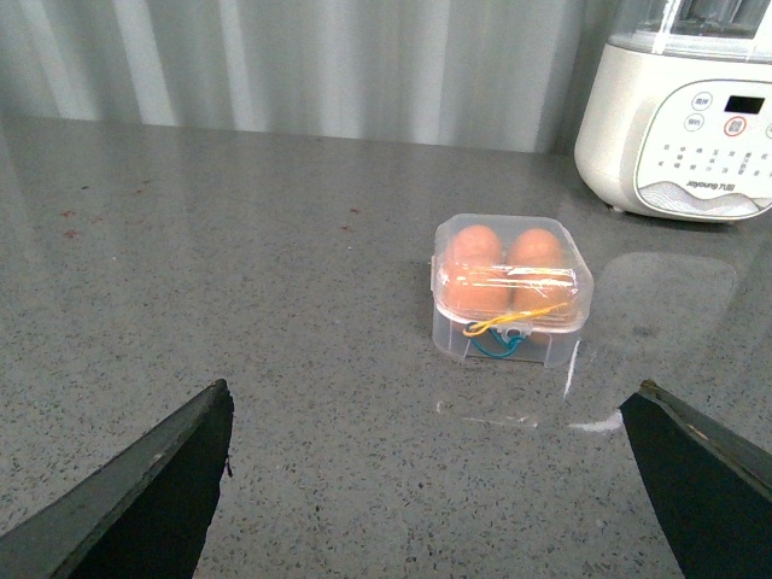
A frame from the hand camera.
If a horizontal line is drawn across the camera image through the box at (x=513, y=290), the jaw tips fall below it.
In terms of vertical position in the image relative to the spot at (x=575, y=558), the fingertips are further up.
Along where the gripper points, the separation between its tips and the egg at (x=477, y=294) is 180 mm.
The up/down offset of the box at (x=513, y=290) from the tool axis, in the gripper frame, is 75 mm down.
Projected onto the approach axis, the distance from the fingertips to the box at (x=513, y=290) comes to 181 mm.
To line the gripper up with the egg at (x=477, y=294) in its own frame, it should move 48 mm to the right and 78 mm down.
